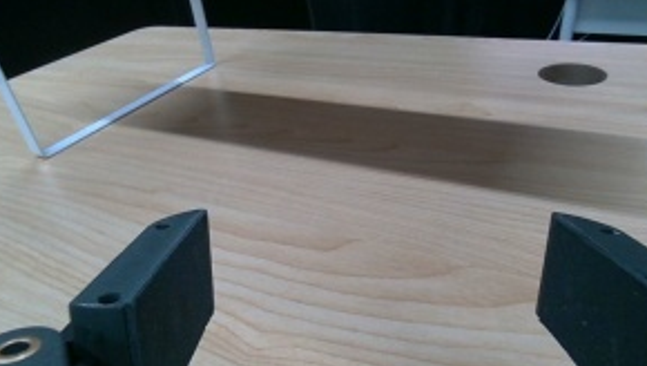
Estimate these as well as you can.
Prompt: Okay, point column 97, row 152 versus point column 431, row 188: which one's closer to the camera?
Response: Of point column 97, row 152 and point column 431, row 188, the lower depth value goes to point column 431, row 188.

Prompt: please estimate depth for point column 137, row 79
Response: The estimated depth of point column 137, row 79 from the camera is 45.3 cm.

Prompt: Work out how far point column 478, row 342 is from the camera's viewpoint.
Response: The distance from the camera to point column 478, row 342 is 16.7 cm.

Prompt: Which lies at a shorter distance from the camera: point column 139, row 333 or point column 148, row 172?
Response: For point column 139, row 333 versus point column 148, row 172, closer to the camera is point column 139, row 333.

Prompt: Depth to point column 128, row 121, please.
Response: Seen from the camera, point column 128, row 121 lies at a depth of 37.1 cm.

Prompt: How much is the distance from point column 128, row 121 to point column 478, row 342?
Response: The distance of point column 128, row 121 from point column 478, row 342 is about 30.5 cm.

